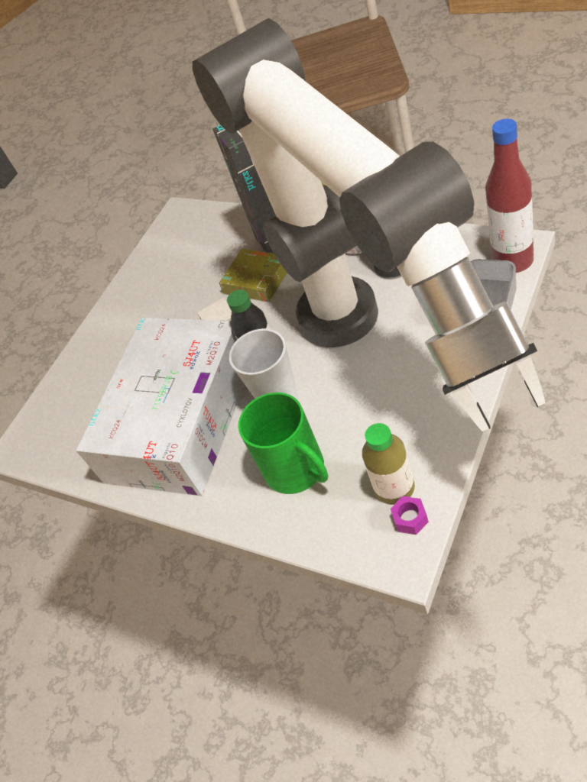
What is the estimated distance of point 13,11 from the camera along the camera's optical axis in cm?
415.7

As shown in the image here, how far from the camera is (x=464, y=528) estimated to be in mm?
1792

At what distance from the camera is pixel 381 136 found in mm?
2746

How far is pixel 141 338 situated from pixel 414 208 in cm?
53.1

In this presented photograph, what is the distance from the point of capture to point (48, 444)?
1.193 metres

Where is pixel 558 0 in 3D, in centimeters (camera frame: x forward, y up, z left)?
(288.9, 141.5, -95.9)

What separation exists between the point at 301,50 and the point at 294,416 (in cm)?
165.8

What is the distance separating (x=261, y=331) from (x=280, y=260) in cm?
10.4

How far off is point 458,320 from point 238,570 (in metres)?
1.238

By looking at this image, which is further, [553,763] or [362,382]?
[553,763]

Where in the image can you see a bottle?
(509, 200)

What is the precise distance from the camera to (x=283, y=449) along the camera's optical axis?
95.1 cm

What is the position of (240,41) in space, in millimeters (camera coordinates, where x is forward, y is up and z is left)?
(890, 390, 59)

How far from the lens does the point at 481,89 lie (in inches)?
108.63

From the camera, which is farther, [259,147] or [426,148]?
[259,147]

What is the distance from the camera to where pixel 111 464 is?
1.059 metres

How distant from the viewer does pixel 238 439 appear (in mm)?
1105

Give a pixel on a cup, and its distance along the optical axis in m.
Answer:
(260, 357), 1.101 m
